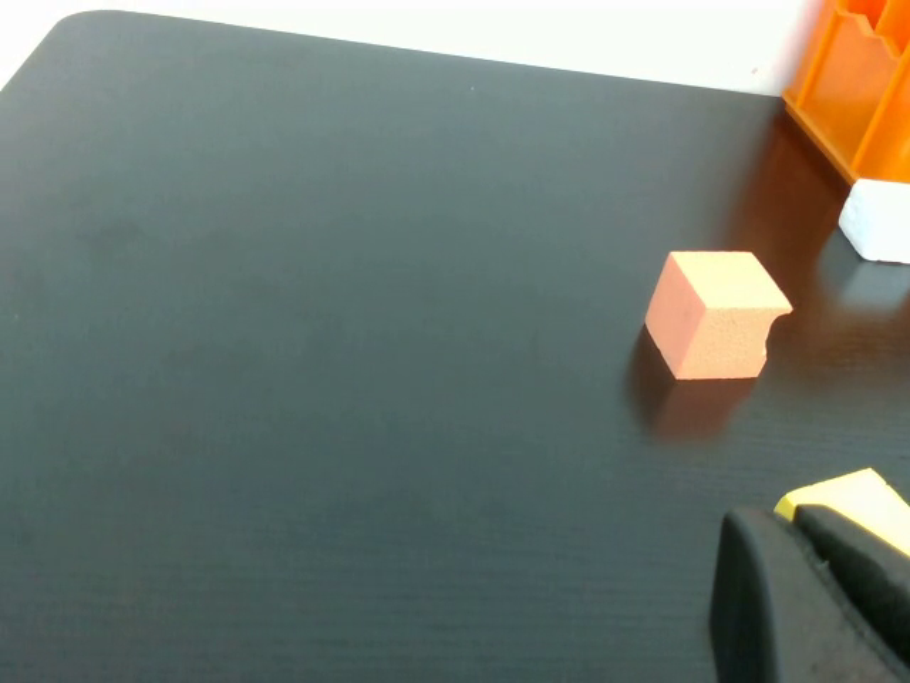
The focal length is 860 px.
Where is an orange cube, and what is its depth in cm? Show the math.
Pixel: (715, 306)
Endpoints: (646, 315), (778, 315)
Span in the image = 778 - 646 = 132 px
True span ≈ 5.4 cm
Depth = focal length · true span / span in the image = 860 · 5.4 / 132 = 35.2 cm
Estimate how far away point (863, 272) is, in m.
0.433
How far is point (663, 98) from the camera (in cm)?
56.6
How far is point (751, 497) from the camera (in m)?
0.303
